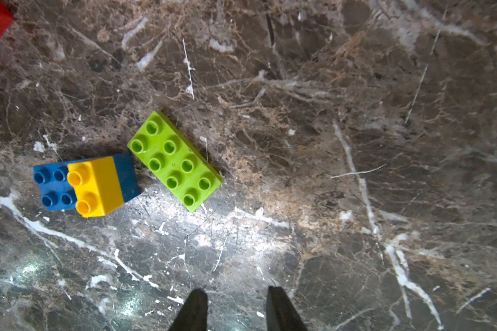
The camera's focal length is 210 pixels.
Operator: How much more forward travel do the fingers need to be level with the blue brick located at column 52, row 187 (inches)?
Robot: 2.6 inches
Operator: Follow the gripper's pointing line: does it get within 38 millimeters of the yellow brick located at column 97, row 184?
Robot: No
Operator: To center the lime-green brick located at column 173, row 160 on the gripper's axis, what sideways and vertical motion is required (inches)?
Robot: Left by 1.8 inches; up by 1.4 inches
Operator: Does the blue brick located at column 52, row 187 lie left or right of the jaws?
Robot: Left
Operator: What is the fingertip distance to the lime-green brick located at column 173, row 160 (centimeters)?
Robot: 9.2 centimeters
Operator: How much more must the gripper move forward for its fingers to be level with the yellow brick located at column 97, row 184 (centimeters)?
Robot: 4.7 centimeters
